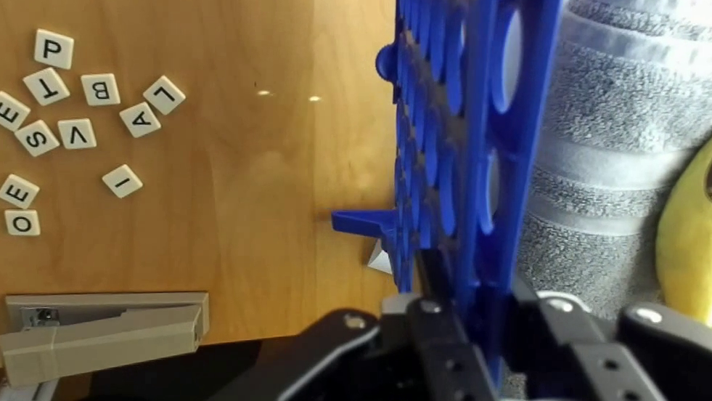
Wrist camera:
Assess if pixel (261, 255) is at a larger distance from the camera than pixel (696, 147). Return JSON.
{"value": true}
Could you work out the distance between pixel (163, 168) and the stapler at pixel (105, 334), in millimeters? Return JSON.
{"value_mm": 123}
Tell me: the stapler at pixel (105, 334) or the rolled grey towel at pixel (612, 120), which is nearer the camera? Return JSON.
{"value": "rolled grey towel"}
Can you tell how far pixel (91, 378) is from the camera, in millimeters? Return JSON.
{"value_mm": 1353}
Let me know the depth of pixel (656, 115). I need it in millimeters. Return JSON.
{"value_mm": 313}
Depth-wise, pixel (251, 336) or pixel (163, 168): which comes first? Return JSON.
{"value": "pixel (163, 168)"}
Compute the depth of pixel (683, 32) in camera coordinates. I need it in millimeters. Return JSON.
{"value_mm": 296}
